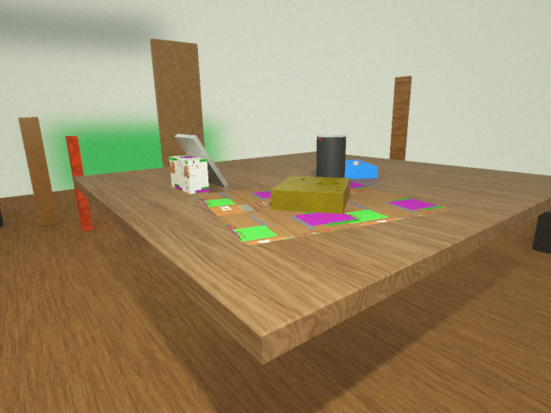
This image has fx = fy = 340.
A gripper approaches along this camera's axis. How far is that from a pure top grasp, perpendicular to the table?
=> 75°
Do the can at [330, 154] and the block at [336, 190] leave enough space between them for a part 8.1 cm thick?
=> no
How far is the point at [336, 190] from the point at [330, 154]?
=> 17.7 cm
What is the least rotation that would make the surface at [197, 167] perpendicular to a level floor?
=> 0°
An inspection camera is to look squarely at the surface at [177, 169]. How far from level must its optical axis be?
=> 0°
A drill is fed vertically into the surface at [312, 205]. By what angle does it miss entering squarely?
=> 90°
